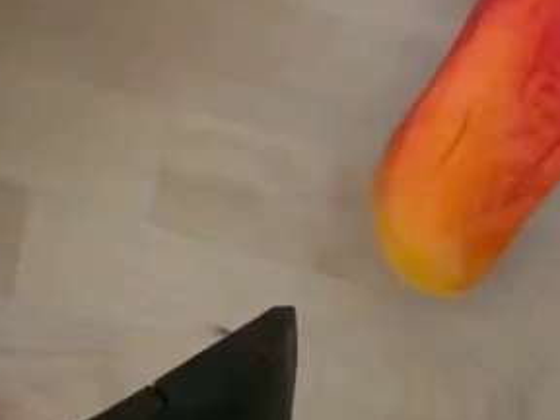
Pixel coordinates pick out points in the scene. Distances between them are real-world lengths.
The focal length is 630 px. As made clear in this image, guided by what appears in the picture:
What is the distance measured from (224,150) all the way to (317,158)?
0.038 m

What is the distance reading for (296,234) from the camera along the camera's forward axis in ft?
0.813

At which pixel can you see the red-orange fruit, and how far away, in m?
[506, 107], 0.176 m

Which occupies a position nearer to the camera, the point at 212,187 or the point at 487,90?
the point at 487,90

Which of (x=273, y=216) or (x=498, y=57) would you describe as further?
(x=273, y=216)

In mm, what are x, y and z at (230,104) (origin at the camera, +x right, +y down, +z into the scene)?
(-18, -41, 251)

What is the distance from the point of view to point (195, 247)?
0.853 feet

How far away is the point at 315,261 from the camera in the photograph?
0.246 meters

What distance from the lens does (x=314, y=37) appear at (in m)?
0.239

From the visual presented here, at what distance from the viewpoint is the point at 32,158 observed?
27.6 cm

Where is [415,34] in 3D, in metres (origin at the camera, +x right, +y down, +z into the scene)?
(0.050, -0.065, 0.228)

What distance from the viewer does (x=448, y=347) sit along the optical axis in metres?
0.235

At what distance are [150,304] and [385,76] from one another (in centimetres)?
13.3

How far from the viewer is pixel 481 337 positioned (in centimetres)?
23.1

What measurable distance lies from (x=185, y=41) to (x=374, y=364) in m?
0.146

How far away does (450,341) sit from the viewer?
234 mm

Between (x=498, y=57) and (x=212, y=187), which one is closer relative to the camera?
(x=498, y=57)

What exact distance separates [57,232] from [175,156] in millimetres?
62
